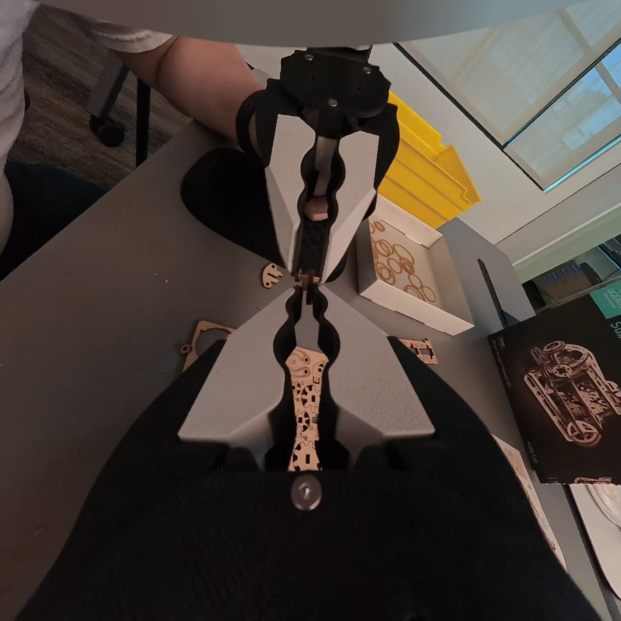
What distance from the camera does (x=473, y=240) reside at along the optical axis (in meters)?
0.631

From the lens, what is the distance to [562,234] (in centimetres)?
259.6

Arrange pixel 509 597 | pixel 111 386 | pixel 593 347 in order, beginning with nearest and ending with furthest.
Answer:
pixel 509 597, pixel 111 386, pixel 593 347

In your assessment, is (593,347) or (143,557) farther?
(593,347)

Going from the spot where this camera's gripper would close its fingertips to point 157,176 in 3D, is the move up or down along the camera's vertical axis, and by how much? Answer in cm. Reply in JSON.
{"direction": "up", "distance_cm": 11.0}

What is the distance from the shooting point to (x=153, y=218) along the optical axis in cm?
21.7

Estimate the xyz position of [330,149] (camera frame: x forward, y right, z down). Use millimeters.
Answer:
(186, 14, -115)

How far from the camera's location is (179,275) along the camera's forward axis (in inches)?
8.04

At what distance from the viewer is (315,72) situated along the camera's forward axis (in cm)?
17.0

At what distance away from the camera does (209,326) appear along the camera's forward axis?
0.634 ft

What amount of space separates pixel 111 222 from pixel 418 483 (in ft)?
0.809

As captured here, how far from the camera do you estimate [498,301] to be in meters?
0.522

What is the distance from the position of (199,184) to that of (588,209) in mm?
3670

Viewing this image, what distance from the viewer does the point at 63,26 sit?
1.361 meters

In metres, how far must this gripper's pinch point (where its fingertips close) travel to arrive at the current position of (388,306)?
0.192

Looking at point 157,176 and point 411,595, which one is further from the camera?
point 157,176

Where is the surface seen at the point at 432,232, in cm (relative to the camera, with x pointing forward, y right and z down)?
(44.0, 20.6, -13.1)

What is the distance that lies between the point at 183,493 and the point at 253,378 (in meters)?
0.033

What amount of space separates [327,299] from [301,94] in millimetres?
138

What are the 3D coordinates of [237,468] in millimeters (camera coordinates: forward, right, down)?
(57, -16, 35)

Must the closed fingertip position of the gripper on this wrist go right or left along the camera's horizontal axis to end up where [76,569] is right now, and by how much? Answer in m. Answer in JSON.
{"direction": "left", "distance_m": 0.038}

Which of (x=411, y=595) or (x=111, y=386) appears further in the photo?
(x=111, y=386)

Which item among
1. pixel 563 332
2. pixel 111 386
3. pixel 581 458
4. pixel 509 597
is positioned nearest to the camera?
pixel 509 597

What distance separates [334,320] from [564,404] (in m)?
0.367

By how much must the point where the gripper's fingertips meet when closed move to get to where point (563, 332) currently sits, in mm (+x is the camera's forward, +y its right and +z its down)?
(179, 324, 41)

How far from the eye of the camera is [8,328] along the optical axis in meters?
0.139
